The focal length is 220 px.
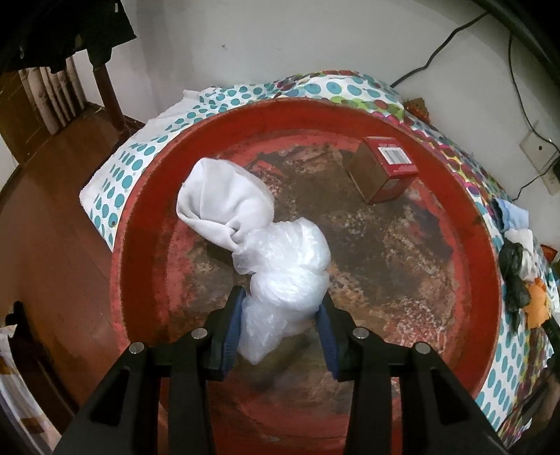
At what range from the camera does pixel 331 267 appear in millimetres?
154

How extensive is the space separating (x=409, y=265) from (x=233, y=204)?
153mm

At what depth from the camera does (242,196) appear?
0.395ft

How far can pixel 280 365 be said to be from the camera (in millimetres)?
119

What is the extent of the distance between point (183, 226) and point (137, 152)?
0.974 ft

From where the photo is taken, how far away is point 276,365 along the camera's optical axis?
119 mm

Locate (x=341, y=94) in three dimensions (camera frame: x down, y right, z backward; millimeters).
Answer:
(-216, 95, -264)

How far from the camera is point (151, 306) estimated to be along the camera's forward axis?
0.385 ft

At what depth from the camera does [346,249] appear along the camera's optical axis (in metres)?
0.162

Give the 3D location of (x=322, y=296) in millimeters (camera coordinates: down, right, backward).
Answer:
(30, 22, -105)

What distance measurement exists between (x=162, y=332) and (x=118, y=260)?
0.053m

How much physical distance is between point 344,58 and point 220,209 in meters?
0.440

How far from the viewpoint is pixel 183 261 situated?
142mm

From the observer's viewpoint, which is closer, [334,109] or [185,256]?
[185,256]

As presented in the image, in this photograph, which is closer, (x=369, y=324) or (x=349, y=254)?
(x=369, y=324)

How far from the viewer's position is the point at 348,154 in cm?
21.3

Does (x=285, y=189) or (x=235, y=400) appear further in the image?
(x=285, y=189)
